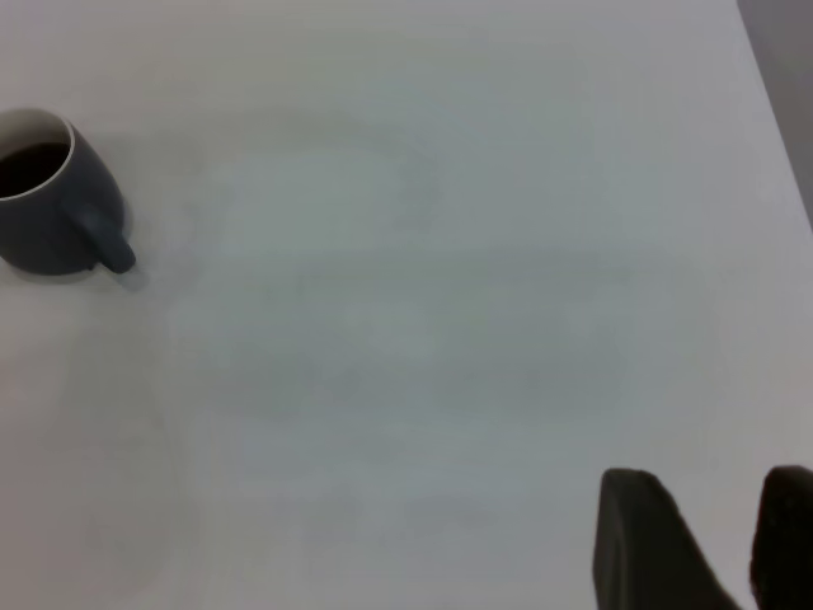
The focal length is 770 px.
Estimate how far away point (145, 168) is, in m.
0.605
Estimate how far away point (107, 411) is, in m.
0.505
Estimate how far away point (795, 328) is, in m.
0.545
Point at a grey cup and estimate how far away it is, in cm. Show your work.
Pixel: (57, 197)
Edge pixels: (67, 122), (67, 273)
Span in pixels = 273 - 122 = 151 px
Physical span: about 10.5 cm
Depth = focal length * physical span / span in pixels = 770 * 10.5 / 151 = 53.5 cm
